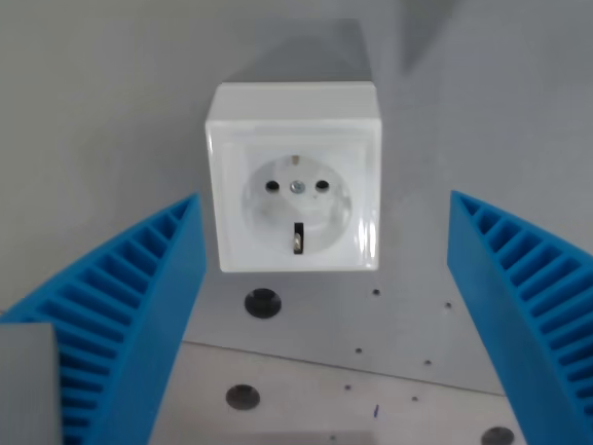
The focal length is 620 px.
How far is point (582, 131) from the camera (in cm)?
26.5
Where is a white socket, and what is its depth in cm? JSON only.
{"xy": [294, 147], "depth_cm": 21.7}
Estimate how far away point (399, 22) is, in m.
0.244
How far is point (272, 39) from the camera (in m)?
0.247
